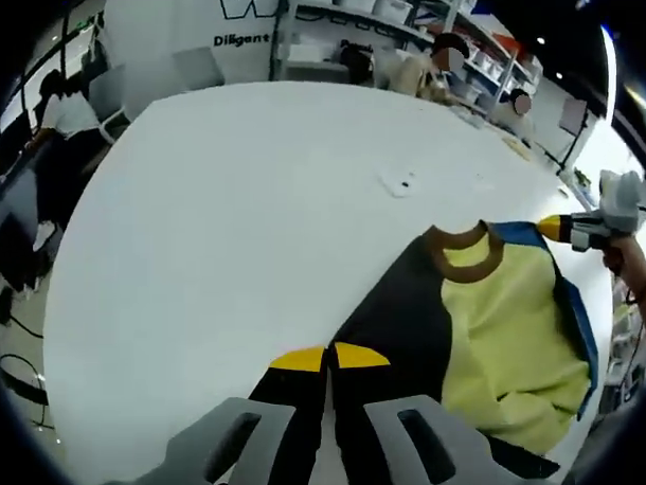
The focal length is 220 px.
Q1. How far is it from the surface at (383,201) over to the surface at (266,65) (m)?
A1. 2.222 metres

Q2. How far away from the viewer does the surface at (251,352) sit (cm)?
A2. 13.1 centimetres

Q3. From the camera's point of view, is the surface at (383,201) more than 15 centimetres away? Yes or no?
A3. Yes

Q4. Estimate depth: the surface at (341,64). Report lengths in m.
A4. 1.517 metres

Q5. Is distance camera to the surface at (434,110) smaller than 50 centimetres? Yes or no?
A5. No

